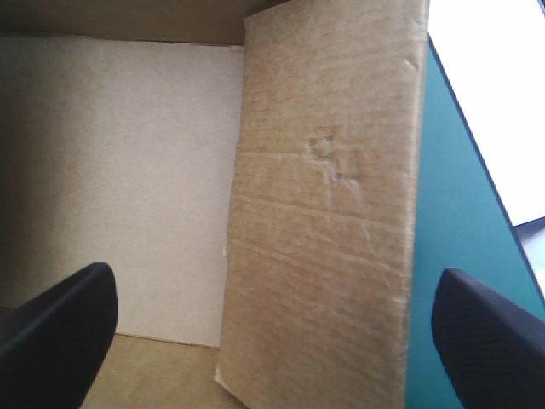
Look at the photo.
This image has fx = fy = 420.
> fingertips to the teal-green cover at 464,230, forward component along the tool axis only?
It's 0.063 metres.
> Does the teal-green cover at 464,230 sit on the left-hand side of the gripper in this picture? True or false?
False
